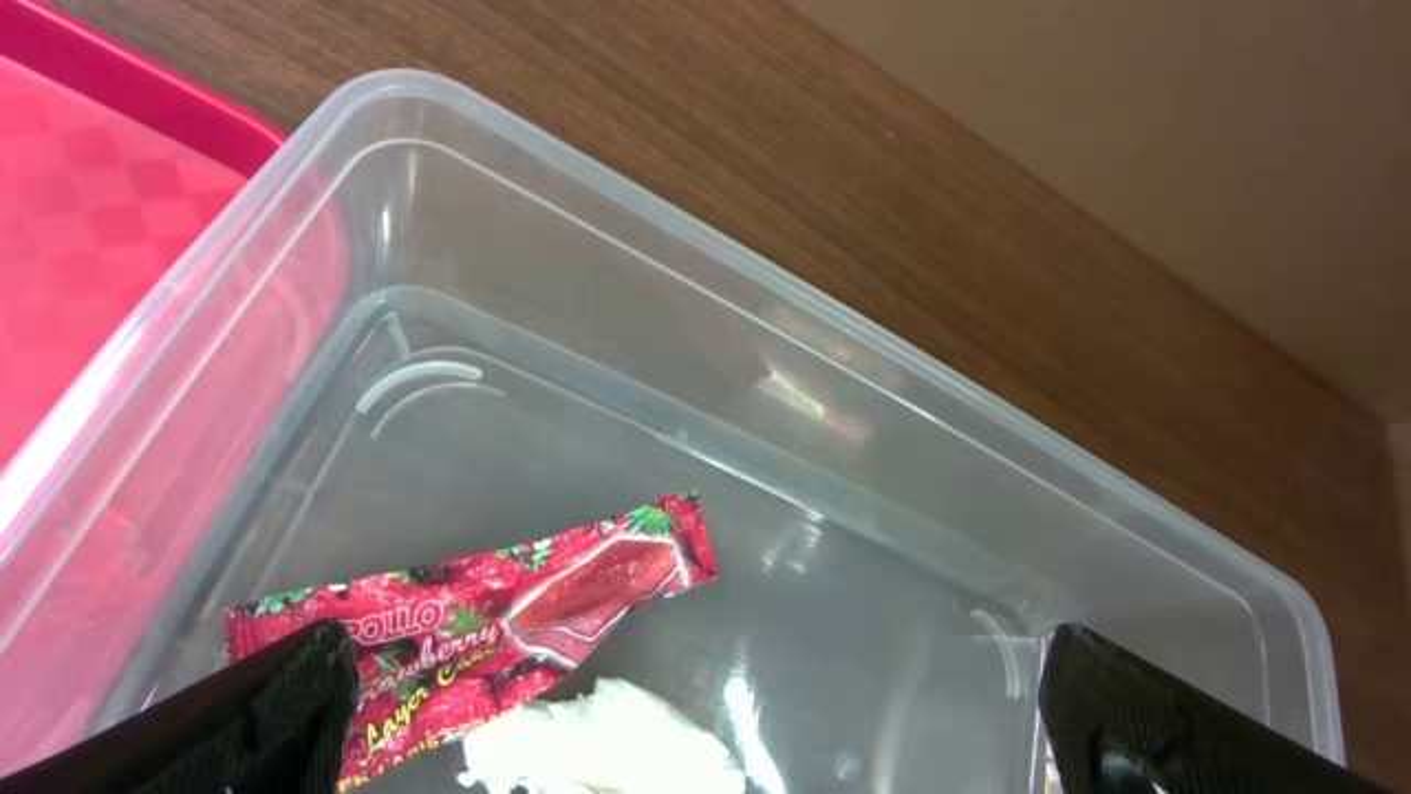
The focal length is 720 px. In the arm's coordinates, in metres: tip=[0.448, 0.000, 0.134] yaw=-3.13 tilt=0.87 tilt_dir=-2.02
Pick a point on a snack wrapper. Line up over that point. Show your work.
Snack wrapper: at (508, 601)
Where the gripper would land: (507, 645)
Error right in the image ≈ -0.001 m
Error up in the image ≈ 0.011 m
Image right, in the arm's axes = (cos(yaw), sin(yaw)) = (cos(-3.13), sin(-3.13)) = (-1.000, -0.012)
Image up, in the arm's axes = (-sin(yaw), cos(yaw)) = (0.012, -1.000)
Move = error right × image right + error up × image up = -0.001 × (-1.000, -0.012) + 0.011 × (0.012, -1.000) = (0.001, -0.011) m
Goal = tip + move = (0.448, 0.000) + (0.001, -0.011) = (0.449, -0.011) m
Length of the move = √(0.001² + (-0.011)²) = 0.011 m
Lined up to begin with (within 0.02 m)? 0.011 < 0.02, so yes
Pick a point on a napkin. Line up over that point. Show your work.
Napkin: at (596, 739)
Where the gripper would land: (507, 645)
Error right in the image ≈ 0.026 m
Error up in the image ≈ -0.024 m
Image right, in the arm's axes = (cos(yaw), sin(yaw)) = (cos(-3.13), sin(-3.13)) = (-1.000, -0.012)
Image up, in the arm's axes = (-sin(yaw), cos(yaw)) = (0.012, -1.000)
Move = error right × image right + error up × image up = 0.026 × (-1.000, -0.012) + (-0.024) × (0.012, -1.000) = (-0.026, 0.024) m
Goal = tip + move = (0.448, 0.000) + (-0.026, 0.024) = (0.422, 0.024) m
Length of the move = √((-0.026)² + 0.024²) = 0.035 m
Lined up to begin with (within 0.02 m)? 0.035 ≥ 0.02, so no
